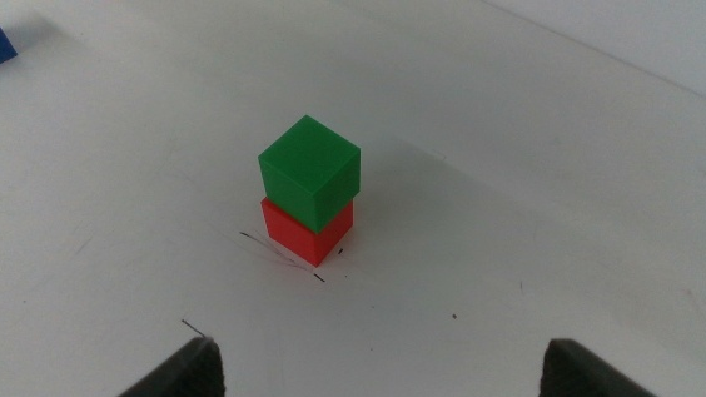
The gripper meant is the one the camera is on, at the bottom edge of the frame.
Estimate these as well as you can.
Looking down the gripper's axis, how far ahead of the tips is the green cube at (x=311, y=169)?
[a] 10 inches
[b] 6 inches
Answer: [a] 10 inches
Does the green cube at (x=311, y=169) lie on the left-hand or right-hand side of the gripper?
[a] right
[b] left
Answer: [b] left
